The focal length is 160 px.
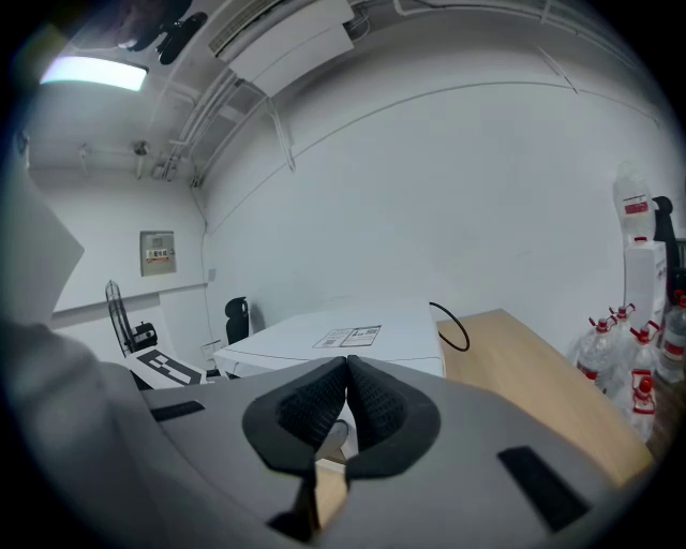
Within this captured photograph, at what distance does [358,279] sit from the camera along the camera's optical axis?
1070 millimetres

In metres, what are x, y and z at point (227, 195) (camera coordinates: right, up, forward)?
(-1.458, 1.001, 1.651)

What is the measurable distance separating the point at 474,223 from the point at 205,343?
3.140 m

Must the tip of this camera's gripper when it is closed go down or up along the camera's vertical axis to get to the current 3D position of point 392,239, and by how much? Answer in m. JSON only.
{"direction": "up", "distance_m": 0.272}

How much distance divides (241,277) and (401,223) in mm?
1677

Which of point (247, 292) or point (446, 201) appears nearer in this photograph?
point (446, 201)

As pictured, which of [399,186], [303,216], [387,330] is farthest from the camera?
[303,216]

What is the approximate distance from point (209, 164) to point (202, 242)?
1.157m

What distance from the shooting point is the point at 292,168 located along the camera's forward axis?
3.933ft

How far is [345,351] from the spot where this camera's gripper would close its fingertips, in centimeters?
11.3

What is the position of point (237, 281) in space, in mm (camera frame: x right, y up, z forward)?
(-1238, -67, 1681)

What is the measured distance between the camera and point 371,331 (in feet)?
0.848

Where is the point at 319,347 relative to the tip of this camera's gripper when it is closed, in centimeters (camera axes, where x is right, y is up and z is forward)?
(-3.1, -5.9, 13.2)

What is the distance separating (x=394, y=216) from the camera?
3.044ft

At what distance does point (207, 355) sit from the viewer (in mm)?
1757

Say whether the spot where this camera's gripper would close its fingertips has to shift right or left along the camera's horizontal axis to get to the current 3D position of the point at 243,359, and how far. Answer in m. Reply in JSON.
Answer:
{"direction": "left", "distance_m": 0.175}

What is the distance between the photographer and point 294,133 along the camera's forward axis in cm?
116.5

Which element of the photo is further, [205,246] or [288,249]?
[205,246]

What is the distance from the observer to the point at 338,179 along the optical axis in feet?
3.440

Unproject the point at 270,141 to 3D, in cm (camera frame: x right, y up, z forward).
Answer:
(-75.1, 137.3, 128.6)

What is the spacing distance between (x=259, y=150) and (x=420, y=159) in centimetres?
159.2

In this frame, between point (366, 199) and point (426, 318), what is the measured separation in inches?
36.55

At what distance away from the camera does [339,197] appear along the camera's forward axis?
3.488 ft

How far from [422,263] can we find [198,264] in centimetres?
273.2

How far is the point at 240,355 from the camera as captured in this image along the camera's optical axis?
0.268 m

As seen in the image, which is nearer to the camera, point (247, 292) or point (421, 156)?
point (421, 156)

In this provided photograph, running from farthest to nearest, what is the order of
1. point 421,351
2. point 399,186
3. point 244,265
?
point 244,265 → point 399,186 → point 421,351
